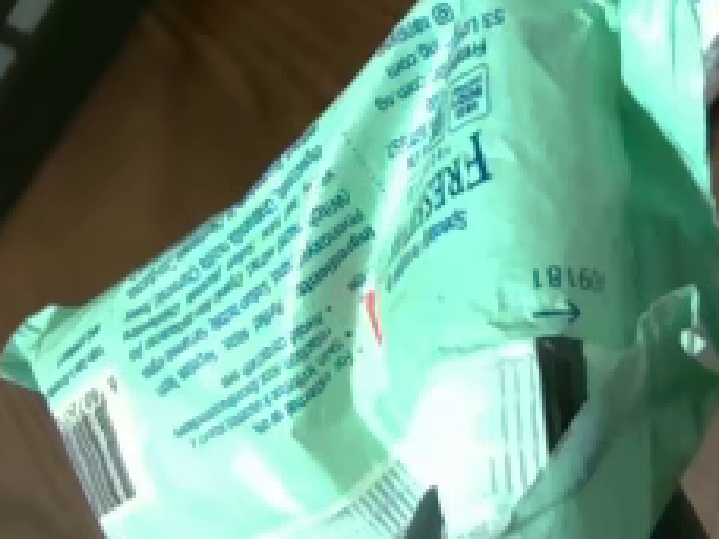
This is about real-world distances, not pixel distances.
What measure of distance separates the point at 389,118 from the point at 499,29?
2.5cm

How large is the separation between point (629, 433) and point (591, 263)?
14 mm

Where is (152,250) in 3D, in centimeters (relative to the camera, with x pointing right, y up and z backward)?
(-8.5, 0.9, -45.9)

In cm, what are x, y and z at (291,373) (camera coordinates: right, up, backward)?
(-0.7, -1.2, -12.1)

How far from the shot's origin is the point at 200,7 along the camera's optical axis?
489 millimetres

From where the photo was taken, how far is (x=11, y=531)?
46.1cm

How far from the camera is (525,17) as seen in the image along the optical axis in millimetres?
91

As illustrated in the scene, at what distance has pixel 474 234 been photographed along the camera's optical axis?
0.277 feet

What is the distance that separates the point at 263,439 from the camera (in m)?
0.123

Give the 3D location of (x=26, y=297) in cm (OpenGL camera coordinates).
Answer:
(-14.9, -1.2, -50.2)

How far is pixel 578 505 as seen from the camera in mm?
76

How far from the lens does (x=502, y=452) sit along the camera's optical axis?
0.077 metres

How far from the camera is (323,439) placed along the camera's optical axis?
12.0 cm

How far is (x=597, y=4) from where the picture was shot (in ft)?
0.305

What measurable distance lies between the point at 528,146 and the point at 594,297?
14mm
